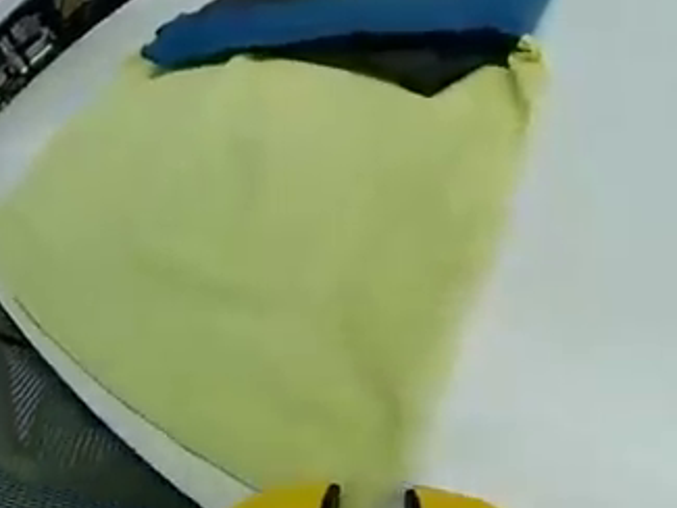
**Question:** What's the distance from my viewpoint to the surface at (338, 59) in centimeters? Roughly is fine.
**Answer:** 26 centimetres

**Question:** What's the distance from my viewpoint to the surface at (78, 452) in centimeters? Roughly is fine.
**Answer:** 15 centimetres

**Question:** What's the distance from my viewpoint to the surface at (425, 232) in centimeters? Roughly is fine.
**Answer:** 17 centimetres

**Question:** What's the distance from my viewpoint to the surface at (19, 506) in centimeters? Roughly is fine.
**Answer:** 14 centimetres

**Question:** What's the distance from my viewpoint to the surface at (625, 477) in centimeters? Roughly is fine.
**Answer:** 10 centimetres

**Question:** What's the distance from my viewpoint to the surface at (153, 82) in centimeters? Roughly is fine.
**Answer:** 33 centimetres

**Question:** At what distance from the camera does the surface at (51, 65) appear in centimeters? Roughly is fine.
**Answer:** 53 centimetres

